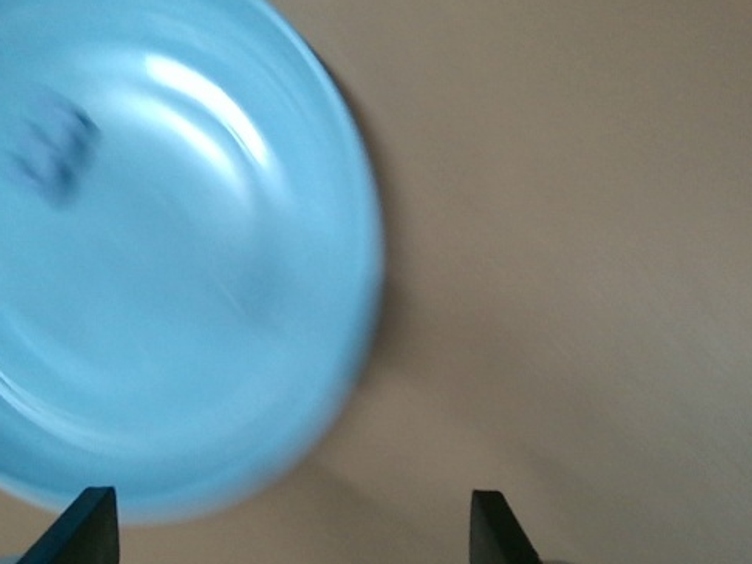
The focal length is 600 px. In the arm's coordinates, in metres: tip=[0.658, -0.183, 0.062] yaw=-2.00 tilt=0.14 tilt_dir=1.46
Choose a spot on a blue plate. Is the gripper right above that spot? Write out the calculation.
Blue plate: at (107, 201)
Spot straight below the gripper: (326, 438)
Error right in the image ~ -0.079 m
Error up in the image ~ 0.091 m
Image right, in the arm's axes = (cos(yaw), sin(yaw)) = (cos(-2.00), sin(-2.00)) = (-0.416, -0.909)
Image up, in the arm's axes = (-sin(yaw), cos(yaw)) = (0.909, -0.416)
Move = error right * image right + error up * image up = -0.079 * (-0.416, -0.909) + 0.091 * (0.909, -0.416) = (0.116, 0.034) m
Target = tip + move = (0.658, -0.183) + (0.116, 0.034) = (0.774, -0.149) m
Distance to move = sqrt(0.116**2 + 0.034**2) = 0.121 m
Lined up (within 0.02 m)? 0.121 >= 0.02, so no
